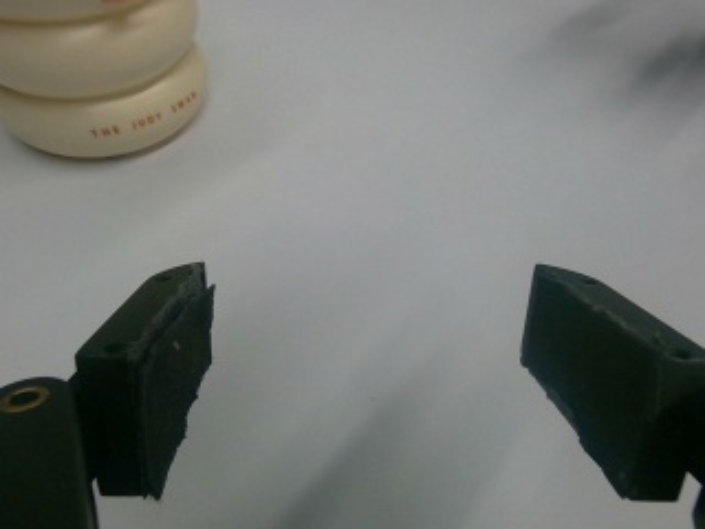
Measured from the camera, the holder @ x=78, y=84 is 18 cm away.
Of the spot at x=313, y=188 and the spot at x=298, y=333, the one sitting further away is the spot at x=313, y=188.
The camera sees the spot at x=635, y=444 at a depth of 7 cm.
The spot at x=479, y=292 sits 20 cm from the camera.
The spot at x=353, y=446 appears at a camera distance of 16 cm.
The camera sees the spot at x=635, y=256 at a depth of 22 cm.
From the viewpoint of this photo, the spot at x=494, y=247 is 22 cm away.
